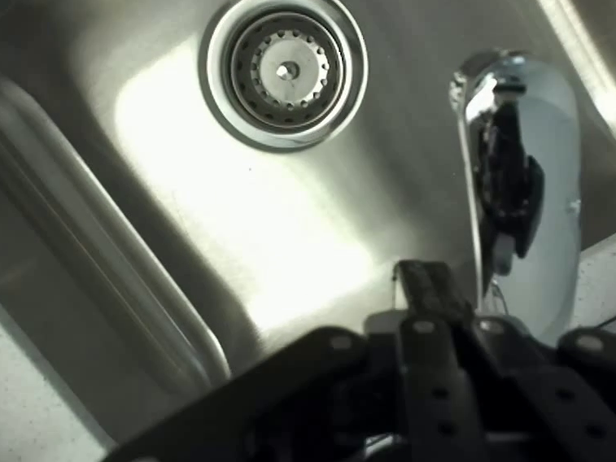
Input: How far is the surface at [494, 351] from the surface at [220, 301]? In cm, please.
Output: 37.5 cm
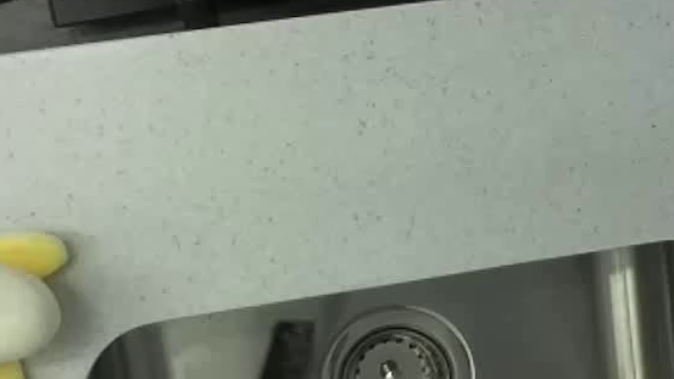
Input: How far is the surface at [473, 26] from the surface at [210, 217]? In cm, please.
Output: 17.9 cm
